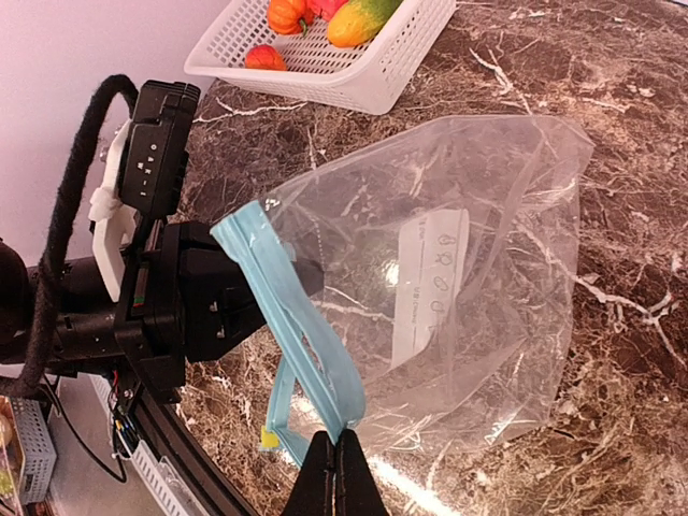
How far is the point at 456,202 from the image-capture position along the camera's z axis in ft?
0.84

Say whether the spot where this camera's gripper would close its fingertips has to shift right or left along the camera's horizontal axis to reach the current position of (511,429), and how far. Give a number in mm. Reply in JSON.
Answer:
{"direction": "right", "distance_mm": 127}

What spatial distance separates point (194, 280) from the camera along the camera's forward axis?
16.0 cm

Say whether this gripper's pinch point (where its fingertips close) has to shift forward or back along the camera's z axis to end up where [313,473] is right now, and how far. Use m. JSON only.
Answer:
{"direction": "back", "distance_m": 0.022}

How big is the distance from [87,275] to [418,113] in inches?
12.84

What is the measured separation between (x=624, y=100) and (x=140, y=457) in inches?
27.21

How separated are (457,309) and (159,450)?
0.40 metres

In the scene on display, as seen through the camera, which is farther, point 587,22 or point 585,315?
point 587,22

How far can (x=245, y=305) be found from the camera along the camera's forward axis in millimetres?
197

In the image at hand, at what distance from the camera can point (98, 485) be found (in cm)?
44.3

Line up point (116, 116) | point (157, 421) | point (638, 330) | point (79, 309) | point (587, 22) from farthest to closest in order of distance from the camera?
1. point (116, 116)
2. point (157, 421)
3. point (587, 22)
4. point (638, 330)
5. point (79, 309)

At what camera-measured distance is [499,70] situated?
31.7 centimetres

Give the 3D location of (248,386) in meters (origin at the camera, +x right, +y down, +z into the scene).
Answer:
(-0.086, 0.130, 0.353)

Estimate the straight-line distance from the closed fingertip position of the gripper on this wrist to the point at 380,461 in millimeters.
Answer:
209

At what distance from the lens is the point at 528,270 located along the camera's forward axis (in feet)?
0.74

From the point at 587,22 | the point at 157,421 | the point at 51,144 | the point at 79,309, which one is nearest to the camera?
the point at 79,309

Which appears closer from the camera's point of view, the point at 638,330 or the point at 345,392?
the point at 345,392

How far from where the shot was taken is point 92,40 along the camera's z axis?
1.472 ft

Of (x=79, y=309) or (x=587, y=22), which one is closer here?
(x=79, y=309)

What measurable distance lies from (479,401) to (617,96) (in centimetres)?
29.5

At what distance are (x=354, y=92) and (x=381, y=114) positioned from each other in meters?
0.06

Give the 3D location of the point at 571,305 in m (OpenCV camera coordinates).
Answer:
(0.171, 0.034, 0.227)

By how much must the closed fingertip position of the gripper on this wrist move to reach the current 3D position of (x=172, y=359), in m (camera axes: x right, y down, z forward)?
(-0.071, -0.008, 0.054)

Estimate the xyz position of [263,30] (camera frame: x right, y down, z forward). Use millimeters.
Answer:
(-111, -360, 499)

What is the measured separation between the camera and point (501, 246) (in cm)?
23.5

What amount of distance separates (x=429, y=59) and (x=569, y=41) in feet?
0.53

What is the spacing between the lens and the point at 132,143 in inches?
4.63
